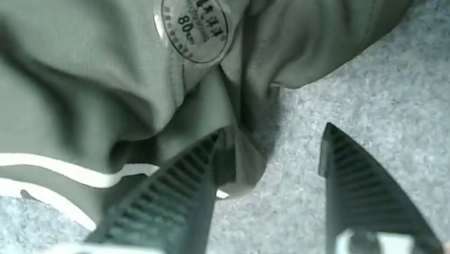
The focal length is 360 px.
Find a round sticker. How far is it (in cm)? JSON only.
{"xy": [191, 22], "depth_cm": 12.7}
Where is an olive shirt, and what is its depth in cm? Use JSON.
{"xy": [105, 2], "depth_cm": 12.2}
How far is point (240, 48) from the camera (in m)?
0.151
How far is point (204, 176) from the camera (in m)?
0.103
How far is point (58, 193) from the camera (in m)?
0.128
